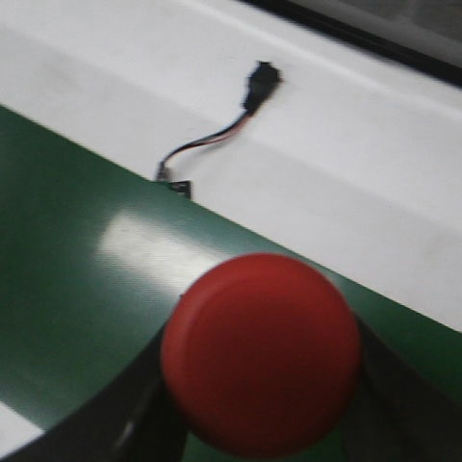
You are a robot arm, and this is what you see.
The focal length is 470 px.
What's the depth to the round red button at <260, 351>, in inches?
3.3
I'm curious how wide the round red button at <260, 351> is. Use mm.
36
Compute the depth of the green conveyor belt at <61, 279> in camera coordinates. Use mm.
279
